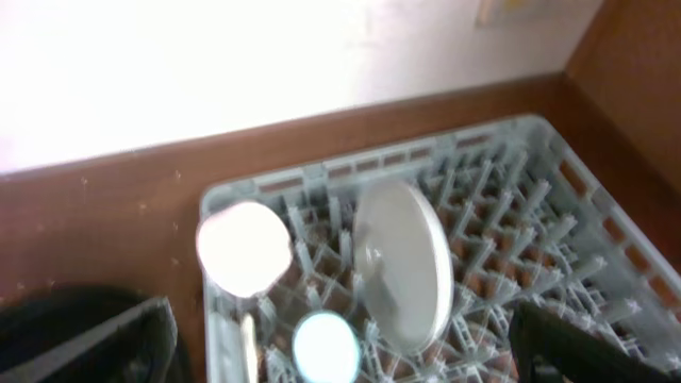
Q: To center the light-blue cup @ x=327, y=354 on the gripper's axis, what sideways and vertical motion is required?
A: left: 0.4 in; down: 8.3 in
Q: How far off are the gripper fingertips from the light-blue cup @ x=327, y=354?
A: 10.6 in
